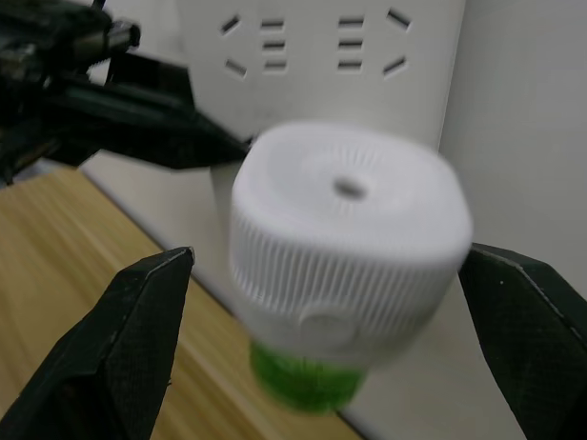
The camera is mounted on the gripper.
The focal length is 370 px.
Prompt: how far away is the green liquid bottle seen at [302, 378] from the camera in this shot
[cm]
Response: Roughly 11.5 cm

Prompt: Is the spot at [64, 218] at a shallower depth than the spot at [325, 379]? (Y/N)
Response: N

Prompt: the camera and the spot at [299, 247] less than 3.3 cm apart? (Y/N)
Response: N

